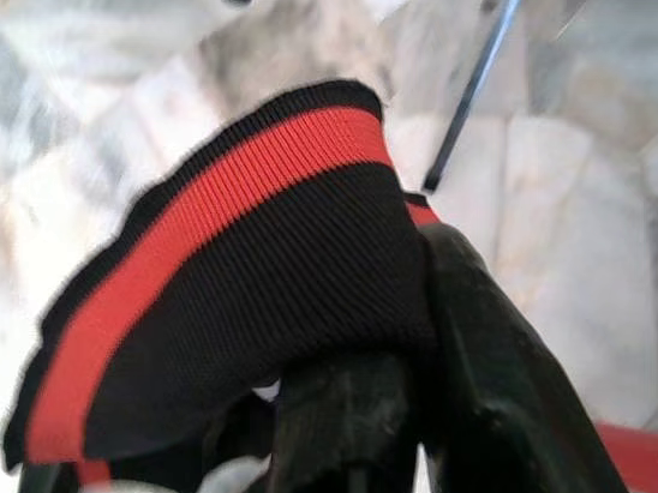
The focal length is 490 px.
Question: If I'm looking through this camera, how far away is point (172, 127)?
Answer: 84.0cm

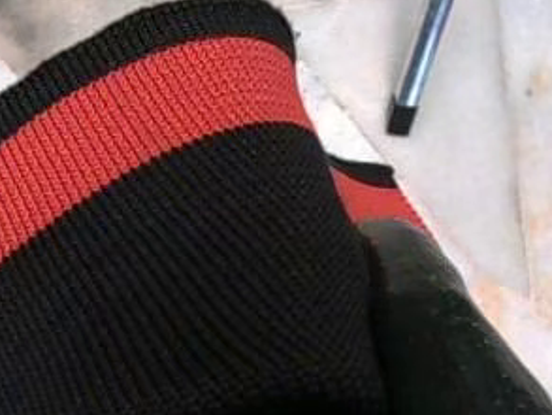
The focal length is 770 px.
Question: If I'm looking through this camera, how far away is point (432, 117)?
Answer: 80.2cm

